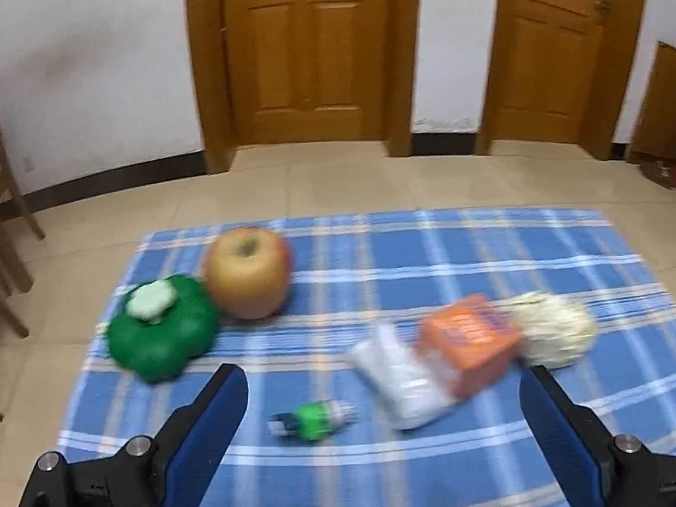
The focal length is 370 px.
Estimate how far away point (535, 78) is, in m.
1.768
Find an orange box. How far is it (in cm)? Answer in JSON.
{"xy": [469, 342], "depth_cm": 20.1}
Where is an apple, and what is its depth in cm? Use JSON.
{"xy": [246, 261], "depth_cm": 23.3}
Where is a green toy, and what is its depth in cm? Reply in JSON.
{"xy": [167, 321], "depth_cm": 22.2}
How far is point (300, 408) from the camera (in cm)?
19.1
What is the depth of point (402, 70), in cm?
145.9
